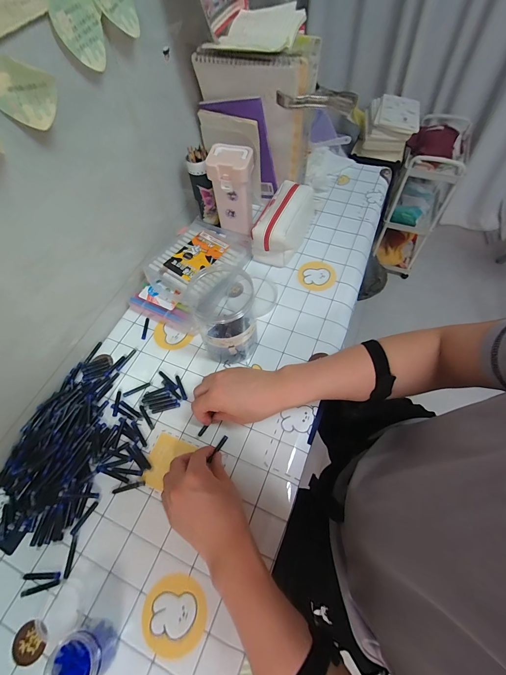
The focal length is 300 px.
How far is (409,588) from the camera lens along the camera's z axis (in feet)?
0.917

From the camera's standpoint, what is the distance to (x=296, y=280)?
63.6 cm

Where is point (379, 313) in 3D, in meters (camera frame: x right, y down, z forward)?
(0.749, -0.143, 1.758)

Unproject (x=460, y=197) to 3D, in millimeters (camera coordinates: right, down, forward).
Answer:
(1070, -723, 1538)

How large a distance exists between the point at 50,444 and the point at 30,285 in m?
0.244

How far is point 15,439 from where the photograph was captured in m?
0.465

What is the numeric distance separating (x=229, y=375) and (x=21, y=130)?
37.5cm

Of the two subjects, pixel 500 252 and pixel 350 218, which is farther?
pixel 500 252

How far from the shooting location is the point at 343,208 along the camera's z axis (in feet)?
2.456

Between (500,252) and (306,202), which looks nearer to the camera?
(306,202)

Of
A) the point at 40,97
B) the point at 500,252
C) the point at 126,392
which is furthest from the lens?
the point at 500,252

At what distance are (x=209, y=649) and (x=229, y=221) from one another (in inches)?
27.52

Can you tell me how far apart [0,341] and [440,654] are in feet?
1.989

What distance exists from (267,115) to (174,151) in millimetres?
203

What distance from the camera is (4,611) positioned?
1.227ft

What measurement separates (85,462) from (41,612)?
0.570 feet

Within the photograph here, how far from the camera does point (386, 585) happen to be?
31.7 cm

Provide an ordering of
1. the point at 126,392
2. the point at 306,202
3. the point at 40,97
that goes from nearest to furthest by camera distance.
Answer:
1. the point at 40,97
2. the point at 126,392
3. the point at 306,202

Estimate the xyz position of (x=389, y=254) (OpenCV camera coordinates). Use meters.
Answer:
(0.736, -0.448, 1.604)

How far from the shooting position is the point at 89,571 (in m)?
0.393

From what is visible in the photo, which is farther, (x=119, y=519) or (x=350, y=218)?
(x=350, y=218)

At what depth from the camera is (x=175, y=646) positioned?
13.71 inches

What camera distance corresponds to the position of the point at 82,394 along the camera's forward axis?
1.641 feet
